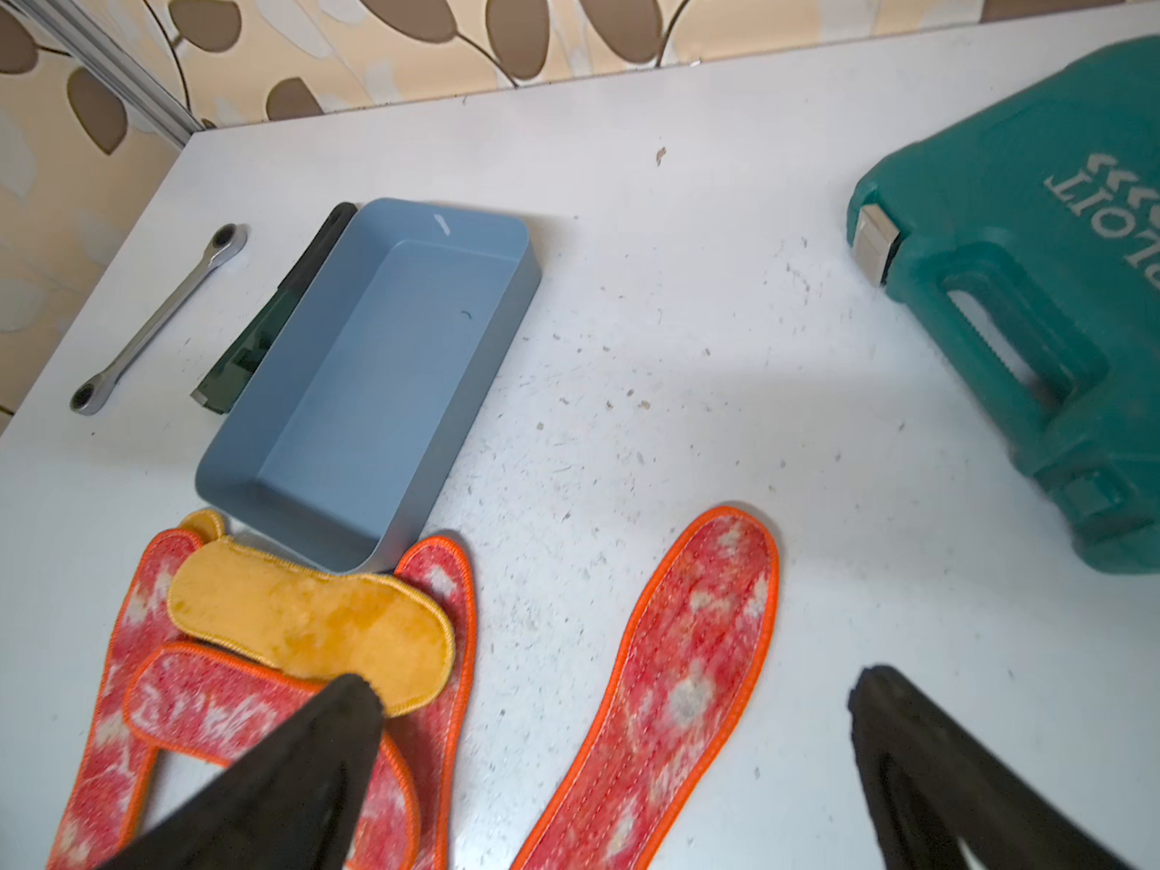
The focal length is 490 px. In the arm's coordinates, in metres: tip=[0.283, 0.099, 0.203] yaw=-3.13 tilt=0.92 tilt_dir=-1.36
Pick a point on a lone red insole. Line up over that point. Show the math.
Lone red insole: pixel (681, 678)
Spot straight below the gripper: (696, 680)
Offset right in the picture ≈ -0.007 m
Offset up in the picture ≈ 0.000 m
Picture right, in the arm's axes = (cos(yaw), sin(yaw)) = (cos(-3.13), sin(-3.13)) = (-1.000, -0.012)
Picture up, in the arm's axes = (-sin(yaw), cos(yaw)) = (0.012, -1.000)
Move = offset right · picture right + offset up · picture up = -0.007 · (-1.000, -0.012) + 0.000 · (0.012, -1.000) = (0.007, 0.000) m
New position = tip + move = (0.283, 0.099) + (0.007, 0.000) = (0.290, 0.099) m
Length of the move = √(0.007² + 0.000²) = 0.007 m
Already lined up (within 0.02 m)? 0.007 < 0.02, so yes
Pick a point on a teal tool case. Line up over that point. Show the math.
Teal tool case: pixel (1103, 301)
Spot straight below the gripper: (696, 680)
Offset right in the picture ≈ 0.209 m
Offset up in the picture ≈ 0.155 m
Picture right, in the arm's axes = (cos(yaw), sin(yaw)) = (cos(-3.13), sin(-3.13)) = (-1.000, -0.012)
Picture up, in the arm's axes = (-sin(yaw), cos(yaw)) = (0.012, -1.000)
Move = offset right · picture right + offset up · picture up = 0.209 · (-1.000, -0.012) + 0.155 · (0.012, -1.000) = (-0.207, -0.158) m
New position = tip + move = (0.283, 0.099) + (-0.207, -0.158) = (0.076, -0.059) m
Length of the move = √((-0.207)² + (-0.158)²) = 0.260 m
Already lined up (within 0.02 m)? 0.260 ≥ 0.02, so no
